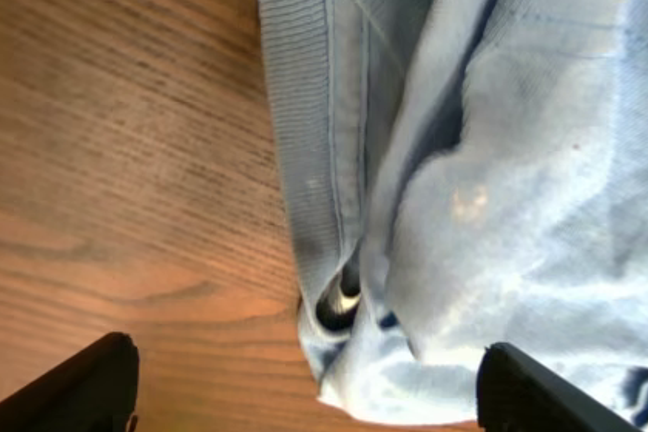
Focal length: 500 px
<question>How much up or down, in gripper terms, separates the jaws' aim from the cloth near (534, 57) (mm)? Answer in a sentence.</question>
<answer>In the gripper's frame, the cloth near (534, 57)'s up/down displacement from the approach line is 50 millimeters up.</answer>
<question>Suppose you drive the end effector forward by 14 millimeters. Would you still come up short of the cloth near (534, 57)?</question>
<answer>yes</answer>
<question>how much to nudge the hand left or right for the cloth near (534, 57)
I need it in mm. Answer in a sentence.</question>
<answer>In the left-right direction, the cloth near (534, 57) is displaced from the claw by 47 millimeters right.</answer>
